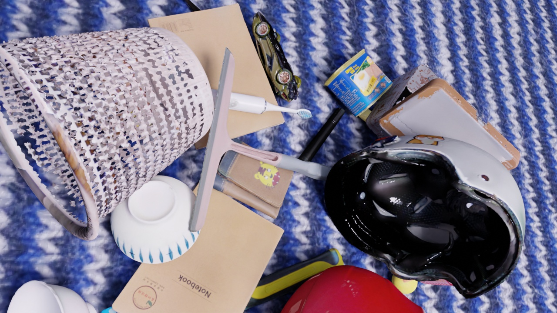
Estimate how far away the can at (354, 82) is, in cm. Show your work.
Edge pixels: (340, 101), (377, 65)
Actual size ≈ 9.0 cm
Size in pixels = √((377 - 340)² + (101 - 65)²) = 52 px
Focal length ≈ 400 px
Distance from the camera = focal length · actual size / size in pixels = 400 · 9.0 / 52 = 69.2 cm
